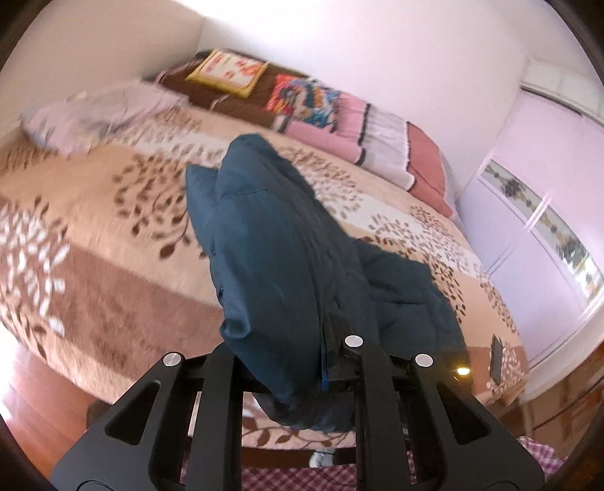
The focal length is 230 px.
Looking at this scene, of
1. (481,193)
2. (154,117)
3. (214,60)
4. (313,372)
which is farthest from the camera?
(481,193)

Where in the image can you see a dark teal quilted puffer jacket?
[279, 241]

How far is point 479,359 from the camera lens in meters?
0.40

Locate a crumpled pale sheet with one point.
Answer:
[98, 113]

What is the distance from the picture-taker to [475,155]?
5.147ft

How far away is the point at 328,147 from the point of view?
100.6 centimetres

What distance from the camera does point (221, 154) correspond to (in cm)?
59.8

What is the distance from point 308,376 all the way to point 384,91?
5.744 ft

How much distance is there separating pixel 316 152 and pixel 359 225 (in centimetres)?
49.7

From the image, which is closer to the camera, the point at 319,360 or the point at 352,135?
the point at 319,360

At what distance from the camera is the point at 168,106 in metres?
0.72

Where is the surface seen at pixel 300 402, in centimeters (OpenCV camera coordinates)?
(0.1, 6.2, 7.3)

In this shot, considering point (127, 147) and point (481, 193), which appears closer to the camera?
point (127, 147)

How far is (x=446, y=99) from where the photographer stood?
4.184ft

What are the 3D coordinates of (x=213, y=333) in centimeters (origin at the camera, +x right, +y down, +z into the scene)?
(-10.5, 11.4, 25.7)

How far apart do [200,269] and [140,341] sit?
139 mm

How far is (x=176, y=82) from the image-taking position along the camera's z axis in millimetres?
801

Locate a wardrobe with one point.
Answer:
[547,227]

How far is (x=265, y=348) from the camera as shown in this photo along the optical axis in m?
0.07

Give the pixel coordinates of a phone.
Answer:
[496,357]

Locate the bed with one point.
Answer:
[94, 233]

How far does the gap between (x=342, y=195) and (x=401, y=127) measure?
3.476 ft
